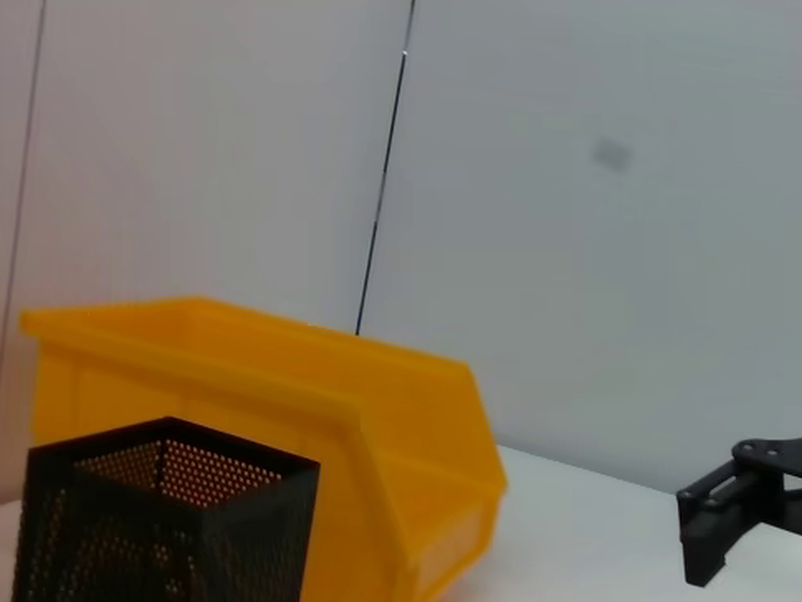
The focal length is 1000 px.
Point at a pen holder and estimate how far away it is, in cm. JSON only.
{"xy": [162, 538], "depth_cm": 30.9}
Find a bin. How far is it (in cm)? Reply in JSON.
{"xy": [391, 415], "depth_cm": 55.7}
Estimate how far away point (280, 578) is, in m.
0.354
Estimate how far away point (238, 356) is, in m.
0.586
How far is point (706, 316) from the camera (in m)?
0.815
